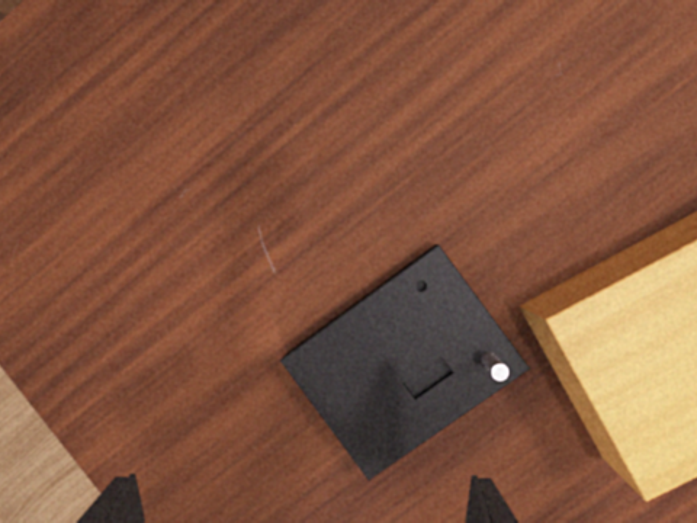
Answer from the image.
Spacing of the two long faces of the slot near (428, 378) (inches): 0.4
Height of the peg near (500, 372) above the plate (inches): 0.8
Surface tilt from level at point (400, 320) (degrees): 0
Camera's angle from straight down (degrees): 5
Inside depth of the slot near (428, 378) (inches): 0.2
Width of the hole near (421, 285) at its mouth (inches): 0.2
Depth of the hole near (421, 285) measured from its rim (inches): 0.2
